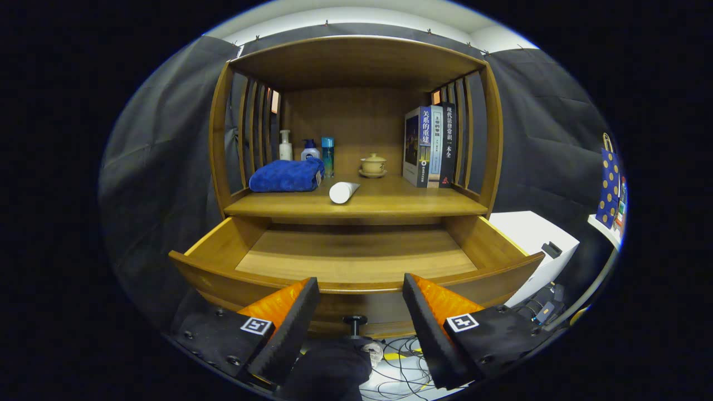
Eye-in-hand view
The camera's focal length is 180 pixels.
closest to cam between the spot at (318, 88) and the spot at (302, 249)? Answer in a sentence. The spot at (302, 249) sits closer.
Can you estimate how far the spot at (302, 249) is from the spot at (382, 93)? Tell me briefly. ~25.8 inches
distance from camera to the spot at (362, 104)? Tell me briefly. Somewhere near 22.4 inches.
What is the depth value of the spot at (304, 210)? Tell me briefly. 13.1 inches.
Work out how far the spot at (452, 212) is from the camera's viewpoint. Answer in a sentence. The depth is 13.1 inches.
